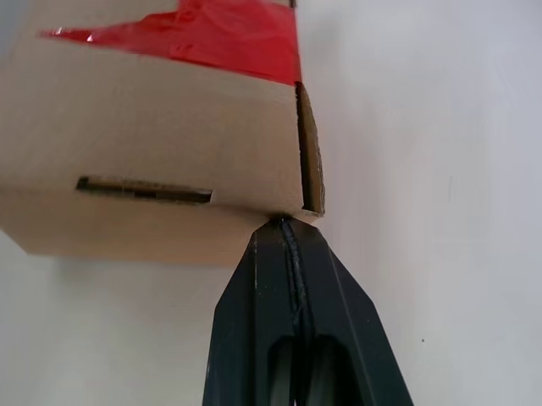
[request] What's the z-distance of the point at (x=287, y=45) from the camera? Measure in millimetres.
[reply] 119 mm
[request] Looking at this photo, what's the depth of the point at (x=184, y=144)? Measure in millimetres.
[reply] 86 mm
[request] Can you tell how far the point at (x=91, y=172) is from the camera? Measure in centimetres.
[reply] 7.7 cm
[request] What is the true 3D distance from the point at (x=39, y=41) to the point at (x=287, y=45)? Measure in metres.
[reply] 0.077 m
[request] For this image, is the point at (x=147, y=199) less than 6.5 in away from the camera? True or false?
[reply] True
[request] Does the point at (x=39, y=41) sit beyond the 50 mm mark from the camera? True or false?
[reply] True
